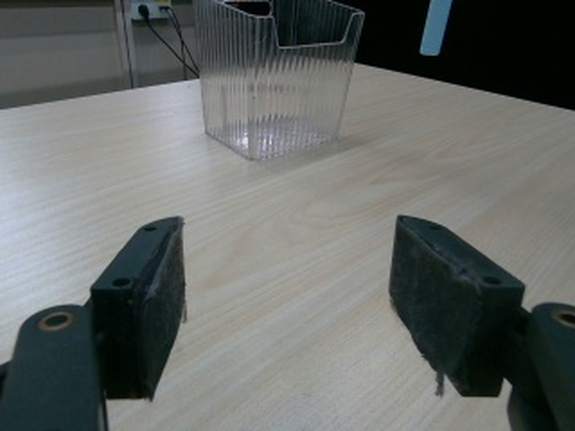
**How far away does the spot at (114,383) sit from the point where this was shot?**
The spot at (114,383) sits about 0.068m away.

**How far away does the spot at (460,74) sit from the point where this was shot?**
The spot at (460,74) sits about 0.808m away.

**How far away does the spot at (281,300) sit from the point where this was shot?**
The spot at (281,300) sits about 0.183m away.

